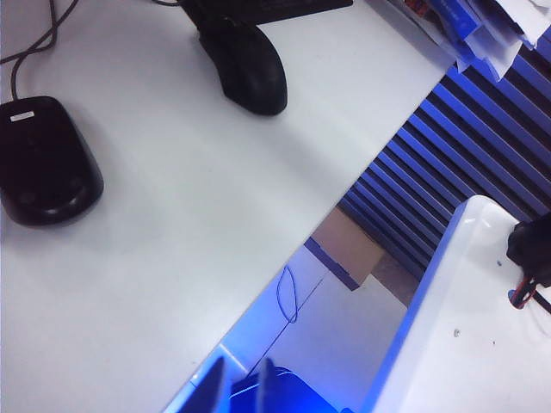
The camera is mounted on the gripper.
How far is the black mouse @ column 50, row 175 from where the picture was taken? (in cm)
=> Depth: 23.4 cm.
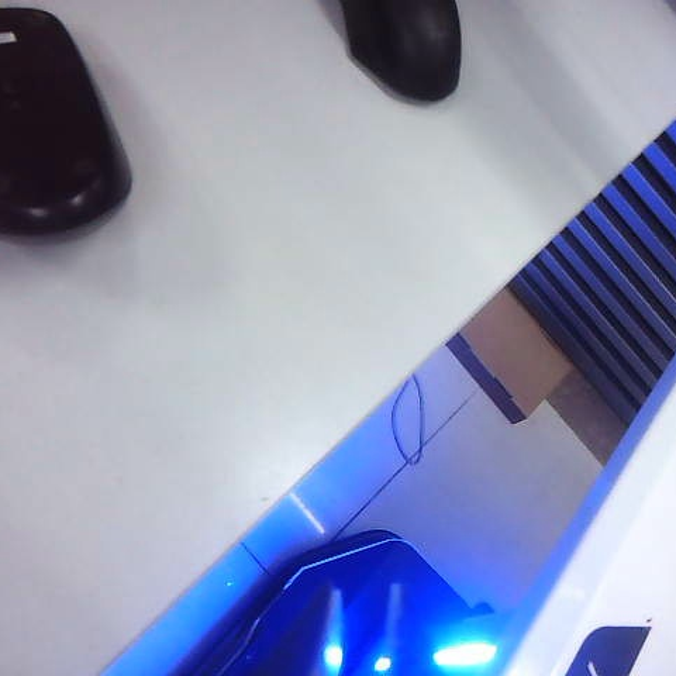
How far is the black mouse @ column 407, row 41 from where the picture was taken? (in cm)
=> Depth: 33.3 cm.
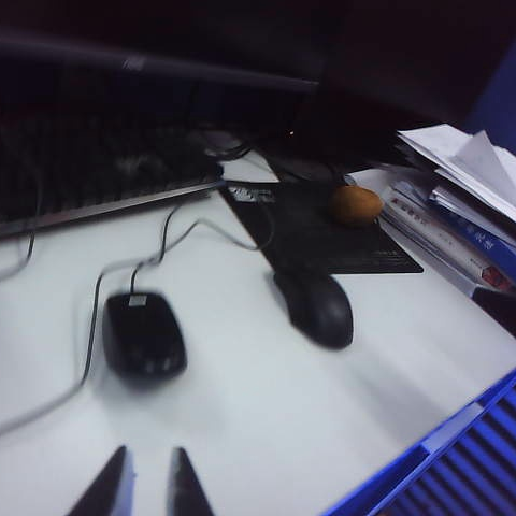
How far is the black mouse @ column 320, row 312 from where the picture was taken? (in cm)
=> Depth: 47.1 cm.
